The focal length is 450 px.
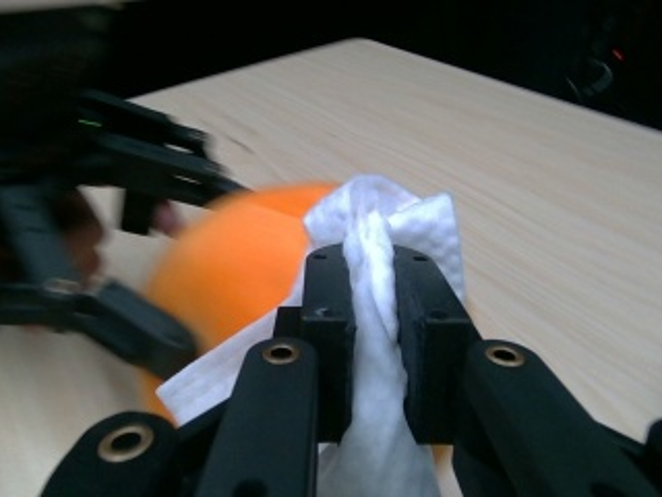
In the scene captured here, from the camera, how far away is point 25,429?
0.21m

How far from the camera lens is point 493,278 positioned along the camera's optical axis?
0.30 m

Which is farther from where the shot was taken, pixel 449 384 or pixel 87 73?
pixel 87 73

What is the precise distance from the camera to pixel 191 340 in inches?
5.09

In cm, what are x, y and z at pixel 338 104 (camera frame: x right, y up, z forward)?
(0.8, 16.4, 51.3)

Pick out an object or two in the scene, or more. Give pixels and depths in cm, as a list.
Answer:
- white wipe [379,235]: 10.5 cm

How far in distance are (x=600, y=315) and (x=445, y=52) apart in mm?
1484

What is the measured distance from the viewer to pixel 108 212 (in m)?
0.37

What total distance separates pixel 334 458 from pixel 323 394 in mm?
12

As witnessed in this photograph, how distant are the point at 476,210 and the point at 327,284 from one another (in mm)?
296

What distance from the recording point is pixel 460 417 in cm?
7.2

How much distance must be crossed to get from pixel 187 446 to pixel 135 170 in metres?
0.15

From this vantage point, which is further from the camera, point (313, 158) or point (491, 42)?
point (491, 42)

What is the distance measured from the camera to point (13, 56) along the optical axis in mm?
133

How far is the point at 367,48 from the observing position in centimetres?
67.4

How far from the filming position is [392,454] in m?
0.08

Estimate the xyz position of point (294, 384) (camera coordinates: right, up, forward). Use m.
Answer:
(-0.005, -0.019, 0.061)

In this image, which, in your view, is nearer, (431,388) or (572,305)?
(431,388)
